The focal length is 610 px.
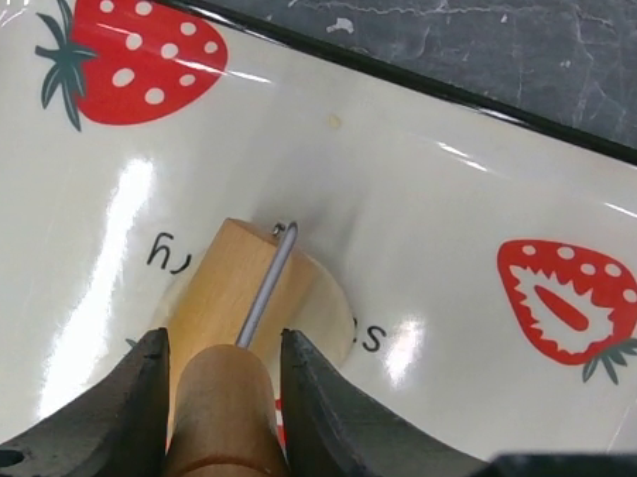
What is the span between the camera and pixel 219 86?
0.261 meters

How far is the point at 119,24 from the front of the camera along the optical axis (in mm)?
258

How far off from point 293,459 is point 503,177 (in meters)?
0.184

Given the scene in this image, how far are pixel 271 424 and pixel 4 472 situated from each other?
0.197 feet

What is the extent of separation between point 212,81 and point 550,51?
0.137m

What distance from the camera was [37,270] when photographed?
0.263 m

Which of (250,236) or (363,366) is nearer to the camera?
(250,236)

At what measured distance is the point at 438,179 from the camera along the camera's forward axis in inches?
10.23

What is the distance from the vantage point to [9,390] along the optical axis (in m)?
0.264

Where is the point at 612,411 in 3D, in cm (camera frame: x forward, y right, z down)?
(26.0, 11.8, 7.1)

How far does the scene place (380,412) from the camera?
9.5 cm

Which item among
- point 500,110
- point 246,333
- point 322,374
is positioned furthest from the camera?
point 500,110

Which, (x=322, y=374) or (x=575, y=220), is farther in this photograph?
(x=575, y=220)

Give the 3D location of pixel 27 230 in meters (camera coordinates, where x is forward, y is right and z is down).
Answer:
(0.263, -0.132, -0.004)

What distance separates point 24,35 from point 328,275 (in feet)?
0.562

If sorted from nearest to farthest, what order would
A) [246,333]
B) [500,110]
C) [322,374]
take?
[322,374] < [246,333] < [500,110]

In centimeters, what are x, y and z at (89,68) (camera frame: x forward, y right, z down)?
(26.1, -10.1, -7.5)

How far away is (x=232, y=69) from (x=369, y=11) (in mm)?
61

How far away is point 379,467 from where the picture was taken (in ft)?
0.225

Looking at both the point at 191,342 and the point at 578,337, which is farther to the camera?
the point at 578,337

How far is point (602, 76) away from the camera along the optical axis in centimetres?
26.3

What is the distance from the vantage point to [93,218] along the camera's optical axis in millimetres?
263

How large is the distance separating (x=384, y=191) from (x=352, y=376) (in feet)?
0.260
